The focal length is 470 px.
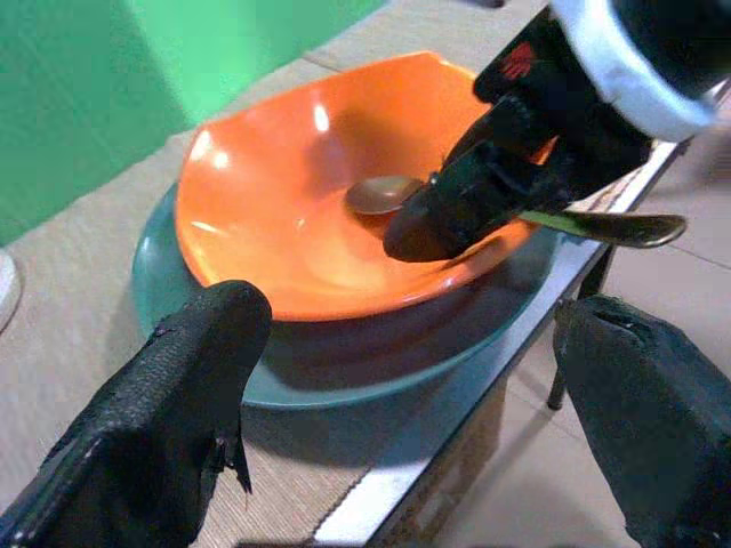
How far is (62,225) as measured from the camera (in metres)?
0.360

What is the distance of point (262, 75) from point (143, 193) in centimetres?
16.6

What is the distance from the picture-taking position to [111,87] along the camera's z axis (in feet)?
1.177

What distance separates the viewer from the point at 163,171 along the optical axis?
38.1 cm

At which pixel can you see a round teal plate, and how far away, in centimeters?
(161,275), 25.3 centimeters

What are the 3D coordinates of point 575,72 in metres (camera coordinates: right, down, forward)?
(0.055, -0.055, 0.125)

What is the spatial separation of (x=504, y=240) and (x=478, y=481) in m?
0.751

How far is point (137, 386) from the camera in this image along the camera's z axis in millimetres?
62

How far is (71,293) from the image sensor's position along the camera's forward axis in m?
0.307

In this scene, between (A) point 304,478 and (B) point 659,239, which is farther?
(A) point 304,478

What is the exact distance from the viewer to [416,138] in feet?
0.925

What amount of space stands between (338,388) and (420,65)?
19.7 centimetres

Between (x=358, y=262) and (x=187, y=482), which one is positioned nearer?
(x=187, y=482)

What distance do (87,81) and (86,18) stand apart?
4.2cm

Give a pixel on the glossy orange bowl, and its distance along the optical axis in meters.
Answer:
(287, 194), 0.285 meters

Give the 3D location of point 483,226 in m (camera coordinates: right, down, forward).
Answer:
(0.043, -0.018, 0.175)

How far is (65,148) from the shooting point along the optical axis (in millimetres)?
355

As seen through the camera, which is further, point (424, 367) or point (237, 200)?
point (237, 200)

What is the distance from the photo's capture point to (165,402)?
2.40 inches
